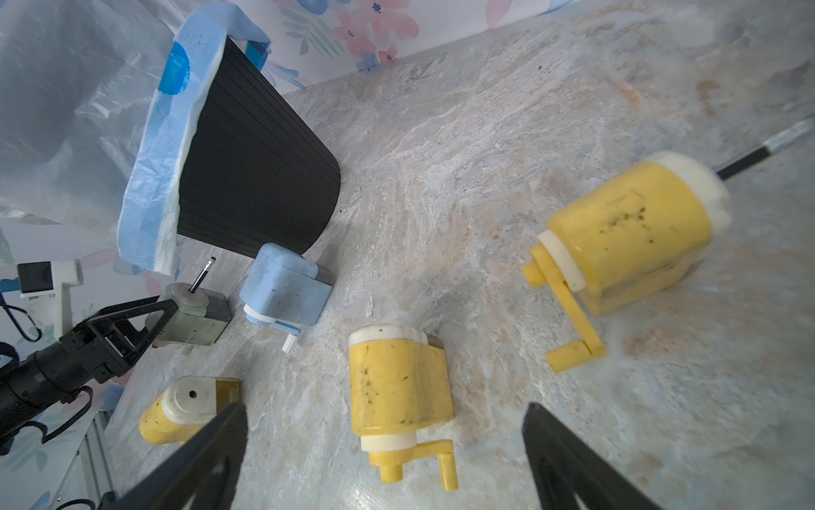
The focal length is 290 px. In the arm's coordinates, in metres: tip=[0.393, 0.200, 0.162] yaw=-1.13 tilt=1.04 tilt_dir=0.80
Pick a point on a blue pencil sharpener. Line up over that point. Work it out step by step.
Blue pencil sharpener: at (287, 287)
Spot straight below the gripper: (496, 416)
Gap right in the image ≈ -0.175 m
Gap up in the image ≈ 0.106 m
Image right, in the arm's axes = (cos(yaw), sin(yaw)) = (cos(-1.13), sin(-1.13)) = (0.427, -0.904)
Image up, in the arm's axes = (-sin(yaw), cos(yaw)) = (0.904, 0.427)
Move = gap right * image right + gap up * image up = -0.175 * (0.427, -0.904) + 0.106 * (0.904, 0.427) = (0.021, 0.203) m
Target = tip + move = (0.393, 0.200) + (0.021, 0.203) = (0.414, 0.403) m
Length of the move = sqrt(0.021^2 + 0.203^2) = 0.204 m
Lined up before moving (within 0.02 m)? 0.204 >= 0.02, so no
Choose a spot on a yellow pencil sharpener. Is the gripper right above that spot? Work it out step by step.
Yellow pencil sharpener: at (400, 383)
Spot straight below the gripper: (496, 416)
Gap right in the image ≈ -0.038 m
Gap up in the image ≈ 0.017 m
Image right, in the arm's axes = (cos(yaw), sin(yaw)) = (cos(-1.13), sin(-1.13)) = (0.427, -0.904)
Image up, in the arm's axes = (-sin(yaw), cos(yaw)) = (0.904, 0.427)
Move = gap right * image right + gap up * image up = -0.038 * (0.427, -0.904) + 0.017 * (0.904, 0.427) = (-0.001, 0.042) m
Target = tip + move = (0.393, 0.200) + (-0.001, 0.042) = (0.392, 0.242) m
Length of the move = sqrt((-0.001)^2 + 0.042^2) = 0.042 m
Lined up (within 0.02 m)? 0.042 >= 0.02, so no
